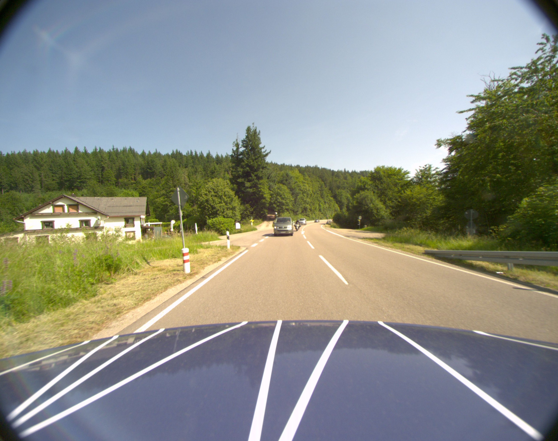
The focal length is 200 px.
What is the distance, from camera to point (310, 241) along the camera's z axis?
15.1 metres

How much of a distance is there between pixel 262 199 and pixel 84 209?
36378mm

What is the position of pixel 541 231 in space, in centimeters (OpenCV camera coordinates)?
(887, 30, 665)

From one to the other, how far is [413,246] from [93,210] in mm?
47607

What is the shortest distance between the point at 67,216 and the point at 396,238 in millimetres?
48802

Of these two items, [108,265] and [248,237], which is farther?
[248,237]

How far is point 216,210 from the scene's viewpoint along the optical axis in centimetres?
4223

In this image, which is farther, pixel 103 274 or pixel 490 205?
pixel 490 205

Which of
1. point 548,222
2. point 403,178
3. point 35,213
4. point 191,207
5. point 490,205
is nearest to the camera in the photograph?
point 548,222

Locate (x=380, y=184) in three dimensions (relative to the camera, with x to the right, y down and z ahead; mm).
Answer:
(25615, -9704, 49986)

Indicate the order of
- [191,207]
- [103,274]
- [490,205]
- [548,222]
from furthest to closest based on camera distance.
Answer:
[191,207], [490,205], [548,222], [103,274]

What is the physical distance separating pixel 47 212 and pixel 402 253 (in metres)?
50.1

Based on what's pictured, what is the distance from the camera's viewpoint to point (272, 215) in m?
65.7

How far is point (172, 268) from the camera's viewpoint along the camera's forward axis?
23.8ft

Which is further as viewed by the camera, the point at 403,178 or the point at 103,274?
the point at 403,178

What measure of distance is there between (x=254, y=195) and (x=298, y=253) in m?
48.9

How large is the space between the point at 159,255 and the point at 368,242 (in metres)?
13.0

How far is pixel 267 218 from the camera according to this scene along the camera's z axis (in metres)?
61.4

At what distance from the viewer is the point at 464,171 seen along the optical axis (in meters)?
14.5

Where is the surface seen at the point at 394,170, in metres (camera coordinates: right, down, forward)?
(29.22, -13.29, 49.88)

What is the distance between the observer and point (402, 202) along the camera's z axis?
4430 centimetres

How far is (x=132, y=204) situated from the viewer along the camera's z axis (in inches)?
1539

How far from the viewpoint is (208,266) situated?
24.0 ft
